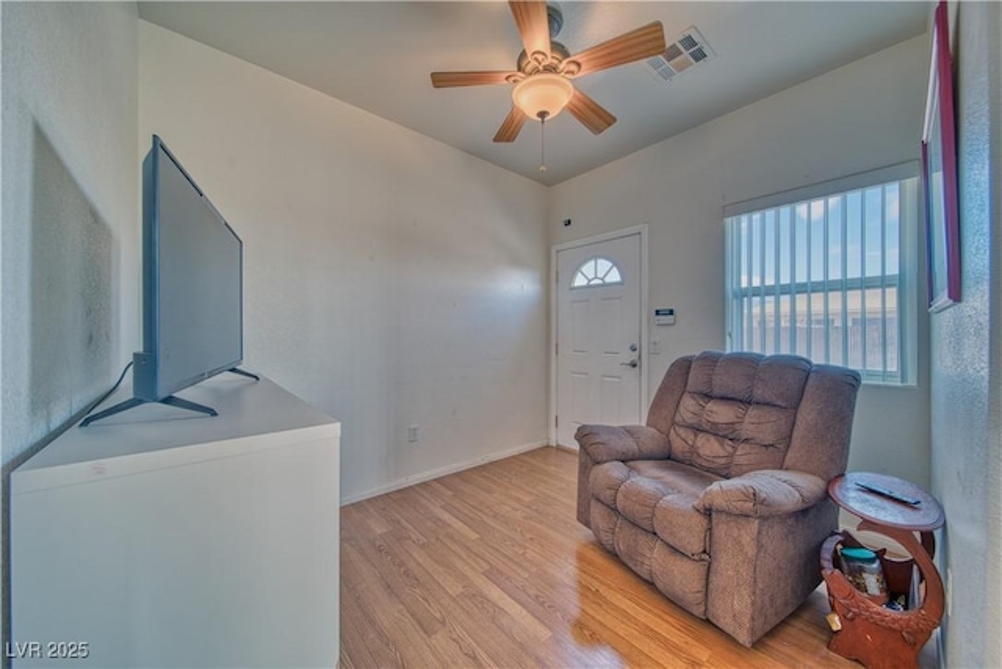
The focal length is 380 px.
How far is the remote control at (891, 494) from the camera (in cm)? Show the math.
Edges: (854, 482), (919, 504)
True span across the line of sight ≈ 24.9 cm
Span in the image = √((919 − 854)² + (504 − 482)²) = 69 px
Depth = focal length × true span / span in the image = 380 × 24.9 / 69 = 137.1 cm
